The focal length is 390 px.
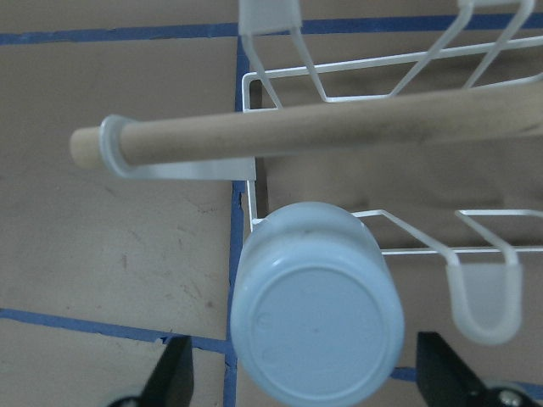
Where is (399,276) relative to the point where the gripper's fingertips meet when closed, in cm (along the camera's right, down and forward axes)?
(7.5, -0.7, 11.1)

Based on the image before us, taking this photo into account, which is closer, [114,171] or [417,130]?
[417,130]

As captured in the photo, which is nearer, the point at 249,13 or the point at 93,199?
the point at 249,13

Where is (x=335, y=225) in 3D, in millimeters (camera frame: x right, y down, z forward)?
(23, 8, 146)

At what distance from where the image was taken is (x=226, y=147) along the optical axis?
0.109 m

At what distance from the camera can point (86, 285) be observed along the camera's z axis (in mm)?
328

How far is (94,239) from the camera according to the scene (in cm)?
32.4

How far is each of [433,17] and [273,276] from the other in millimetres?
226

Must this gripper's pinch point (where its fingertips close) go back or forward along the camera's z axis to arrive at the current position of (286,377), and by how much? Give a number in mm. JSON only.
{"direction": "back", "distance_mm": 37}

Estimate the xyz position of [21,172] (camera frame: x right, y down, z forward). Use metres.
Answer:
(-0.216, -0.027, 0.338)

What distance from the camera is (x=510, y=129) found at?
94mm

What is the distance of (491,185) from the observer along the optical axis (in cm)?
25.5

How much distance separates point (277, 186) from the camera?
287mm

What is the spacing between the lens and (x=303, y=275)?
123 millimetres

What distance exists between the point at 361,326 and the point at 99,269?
26.5 cm

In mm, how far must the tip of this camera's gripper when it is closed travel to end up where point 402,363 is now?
147

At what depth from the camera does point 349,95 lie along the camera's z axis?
0.273m

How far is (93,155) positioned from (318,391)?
99mm

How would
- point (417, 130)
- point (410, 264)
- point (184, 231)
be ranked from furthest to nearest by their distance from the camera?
point (184, 231), point (410, 264), point (417, 130)

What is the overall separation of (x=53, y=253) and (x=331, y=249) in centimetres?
29.3

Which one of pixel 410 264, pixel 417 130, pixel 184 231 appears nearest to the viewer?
pixel 417 130

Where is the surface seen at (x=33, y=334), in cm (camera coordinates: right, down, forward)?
(-20.8, 11.4, 34.1)

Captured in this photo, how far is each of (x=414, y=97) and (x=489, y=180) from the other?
19.0cm

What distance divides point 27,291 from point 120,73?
203mm

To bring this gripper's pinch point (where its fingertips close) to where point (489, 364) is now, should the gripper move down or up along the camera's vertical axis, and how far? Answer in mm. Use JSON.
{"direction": "down", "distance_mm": 49}

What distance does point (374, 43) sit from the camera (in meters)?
0.269
